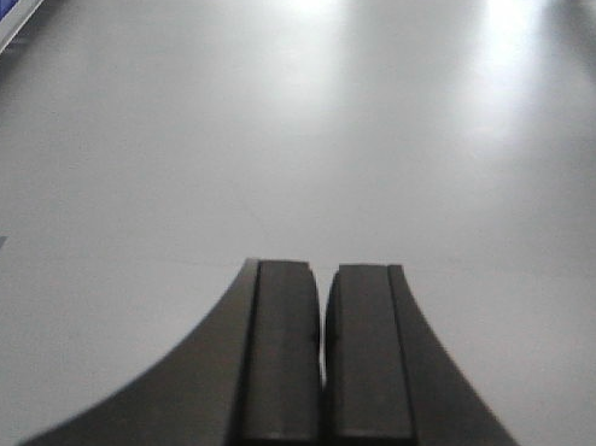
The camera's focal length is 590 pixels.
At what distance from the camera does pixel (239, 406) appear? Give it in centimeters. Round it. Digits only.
8

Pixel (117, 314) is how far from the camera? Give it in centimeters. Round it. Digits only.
139

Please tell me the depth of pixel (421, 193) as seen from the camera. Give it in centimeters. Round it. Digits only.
152

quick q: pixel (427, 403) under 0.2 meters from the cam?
yes

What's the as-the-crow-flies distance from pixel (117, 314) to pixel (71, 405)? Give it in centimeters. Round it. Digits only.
29

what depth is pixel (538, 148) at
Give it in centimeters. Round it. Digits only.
184

